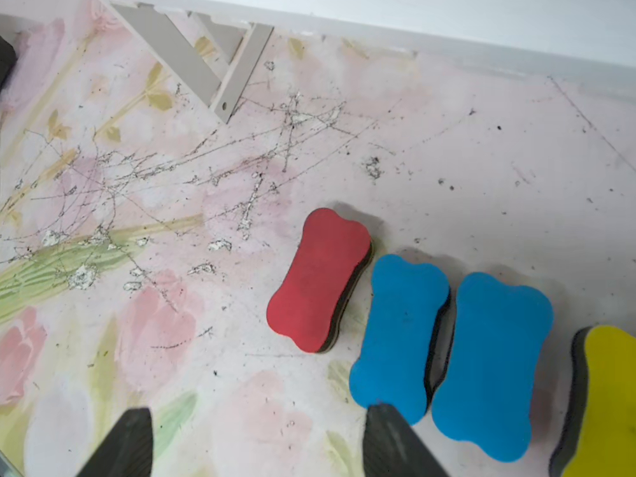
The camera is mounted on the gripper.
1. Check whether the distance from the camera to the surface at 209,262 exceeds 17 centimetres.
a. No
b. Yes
b.
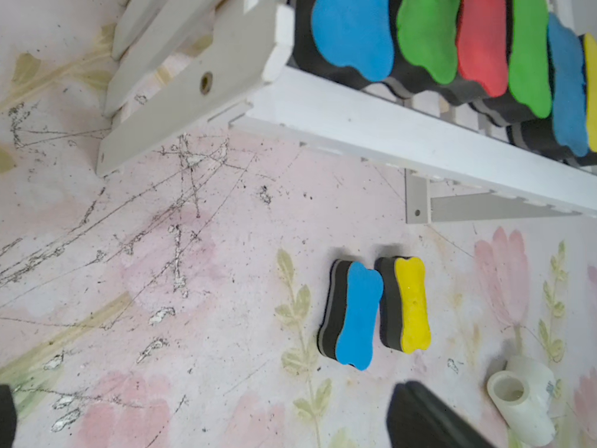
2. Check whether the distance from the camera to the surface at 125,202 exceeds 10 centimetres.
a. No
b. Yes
b.
